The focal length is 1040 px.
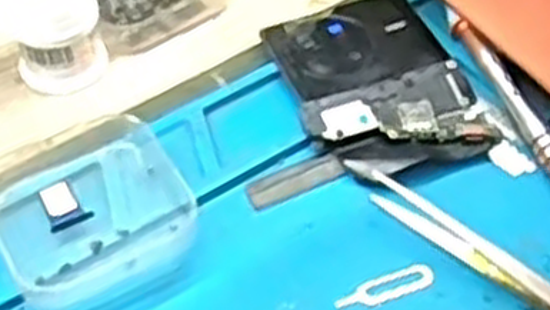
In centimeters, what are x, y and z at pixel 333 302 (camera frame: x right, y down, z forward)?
(1.9, 4.7, 33.7)

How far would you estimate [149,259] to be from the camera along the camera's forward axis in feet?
1.13

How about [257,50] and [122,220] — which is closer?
[122,220]

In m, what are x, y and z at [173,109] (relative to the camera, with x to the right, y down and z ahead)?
(-0.038, -0.017, 0.391)

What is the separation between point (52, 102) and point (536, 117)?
0.596 feet

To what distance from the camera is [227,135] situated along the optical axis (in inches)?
15.00

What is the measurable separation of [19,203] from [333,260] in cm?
10.9

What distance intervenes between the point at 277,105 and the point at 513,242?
3.98 inches

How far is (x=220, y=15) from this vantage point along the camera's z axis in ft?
1.43

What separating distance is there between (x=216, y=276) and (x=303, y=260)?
1.16 inches

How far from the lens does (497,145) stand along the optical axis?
1.239 feet

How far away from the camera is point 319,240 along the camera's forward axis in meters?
0.35

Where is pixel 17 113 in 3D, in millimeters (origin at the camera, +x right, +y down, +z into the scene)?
(-98, -16, 398)

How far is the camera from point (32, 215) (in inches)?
13.97

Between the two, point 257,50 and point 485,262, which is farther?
point 257,50

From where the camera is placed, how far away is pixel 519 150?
14.79 inches

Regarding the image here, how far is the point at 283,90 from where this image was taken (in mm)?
396

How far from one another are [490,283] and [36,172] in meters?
0.16

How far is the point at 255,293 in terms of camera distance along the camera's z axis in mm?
340

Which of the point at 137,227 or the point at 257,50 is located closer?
the point at 137,227
